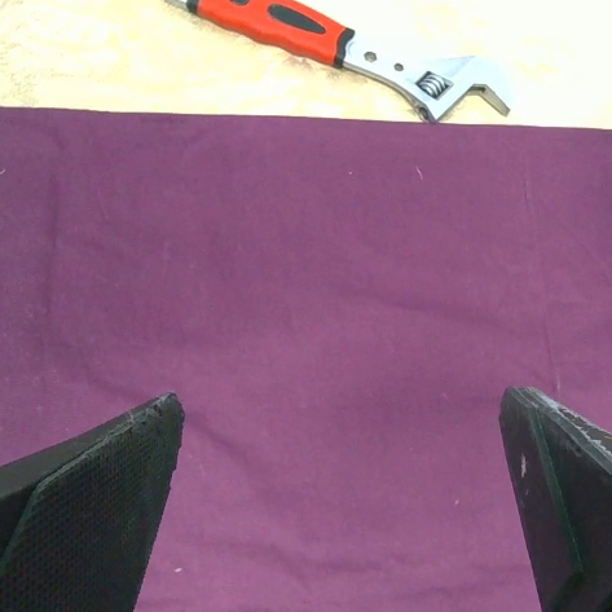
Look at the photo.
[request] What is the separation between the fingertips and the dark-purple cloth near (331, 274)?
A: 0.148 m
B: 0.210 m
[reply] B
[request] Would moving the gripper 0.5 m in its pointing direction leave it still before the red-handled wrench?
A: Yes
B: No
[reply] B
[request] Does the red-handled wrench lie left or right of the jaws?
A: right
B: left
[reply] B
